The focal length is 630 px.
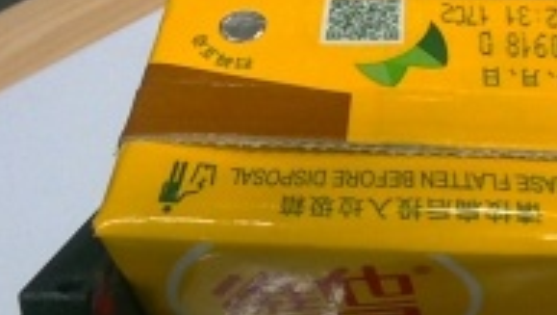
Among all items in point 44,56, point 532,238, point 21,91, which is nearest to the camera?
point 532,238

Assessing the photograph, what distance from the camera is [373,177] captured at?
6.9cm

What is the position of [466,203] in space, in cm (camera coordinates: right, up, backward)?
(2.0, -0.5, -6.6)

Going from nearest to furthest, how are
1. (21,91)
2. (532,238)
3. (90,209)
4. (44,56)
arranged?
(532,238), (90,209), (21,91), (44,56)

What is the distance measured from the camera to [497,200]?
0.215ft

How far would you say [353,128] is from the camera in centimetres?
7.3

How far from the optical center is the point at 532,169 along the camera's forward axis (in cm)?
6.7

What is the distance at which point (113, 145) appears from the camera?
0.931 ft

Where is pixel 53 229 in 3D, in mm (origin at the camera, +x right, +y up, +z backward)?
(-92, -30, -264)

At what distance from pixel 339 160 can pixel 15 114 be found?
0.265 m

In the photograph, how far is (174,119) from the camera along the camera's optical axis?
0.250 ft

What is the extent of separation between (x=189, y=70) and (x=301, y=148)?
0.75 inches

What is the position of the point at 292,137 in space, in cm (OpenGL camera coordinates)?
(0.2, 0.2, -7.3)

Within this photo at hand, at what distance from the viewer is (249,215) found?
0.222 feet

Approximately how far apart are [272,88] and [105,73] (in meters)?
0.246

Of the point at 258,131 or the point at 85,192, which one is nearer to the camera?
the point at 258,131

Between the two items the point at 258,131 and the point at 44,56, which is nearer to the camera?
the point at 258,131

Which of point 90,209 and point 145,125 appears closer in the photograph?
point 145,125

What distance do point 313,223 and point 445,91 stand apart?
0.078 ft

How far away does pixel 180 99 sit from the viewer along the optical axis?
7.8 centimetres

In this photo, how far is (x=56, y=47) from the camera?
35.0 cm

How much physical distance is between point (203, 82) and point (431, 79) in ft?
0.092
